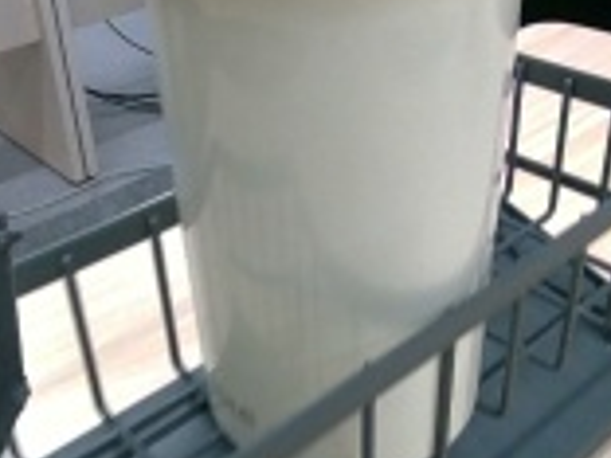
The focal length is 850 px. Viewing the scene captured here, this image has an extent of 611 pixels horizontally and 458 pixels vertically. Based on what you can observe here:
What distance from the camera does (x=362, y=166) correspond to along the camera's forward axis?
16.8cm

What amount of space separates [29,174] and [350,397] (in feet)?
6.209

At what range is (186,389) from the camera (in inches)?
10.30

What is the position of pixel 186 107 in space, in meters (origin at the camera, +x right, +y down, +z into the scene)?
(-0.025, -0.026, 0.178)

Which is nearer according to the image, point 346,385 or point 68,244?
point 346,385

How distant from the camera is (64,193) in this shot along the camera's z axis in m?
1.855

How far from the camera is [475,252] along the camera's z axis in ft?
0.639

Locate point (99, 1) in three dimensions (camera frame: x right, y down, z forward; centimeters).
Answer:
(-43.2, -47.6, 175.0)

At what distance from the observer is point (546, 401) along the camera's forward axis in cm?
29.0

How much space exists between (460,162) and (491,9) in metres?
0.032

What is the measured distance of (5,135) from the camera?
2083mm

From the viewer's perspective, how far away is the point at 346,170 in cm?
16.8

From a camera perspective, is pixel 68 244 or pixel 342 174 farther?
pixel 68 244

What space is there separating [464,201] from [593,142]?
366 millimetres

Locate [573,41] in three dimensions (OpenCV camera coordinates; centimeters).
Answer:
(18.5, -13.0, 58.8)

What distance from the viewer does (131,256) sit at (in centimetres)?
39.8

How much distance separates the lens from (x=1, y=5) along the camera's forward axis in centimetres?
160.3

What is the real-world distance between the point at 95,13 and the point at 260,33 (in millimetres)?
1702

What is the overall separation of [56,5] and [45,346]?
1.447 m

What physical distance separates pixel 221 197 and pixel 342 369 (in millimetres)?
48
